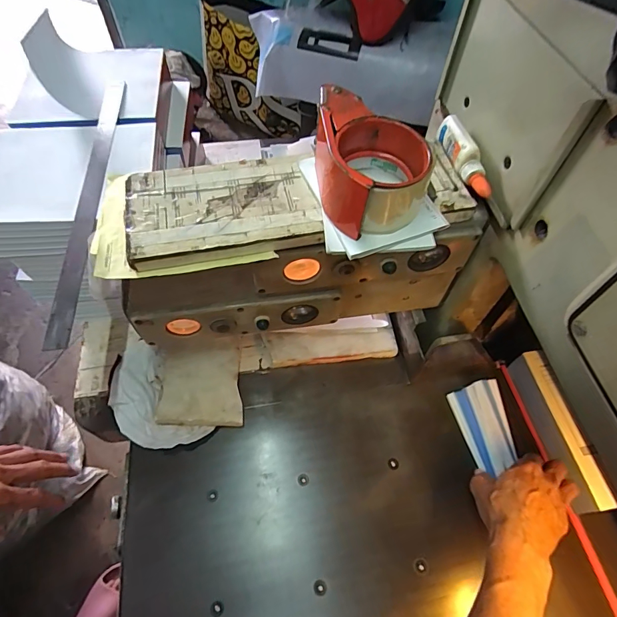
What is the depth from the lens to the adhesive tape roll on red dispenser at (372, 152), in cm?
35.4
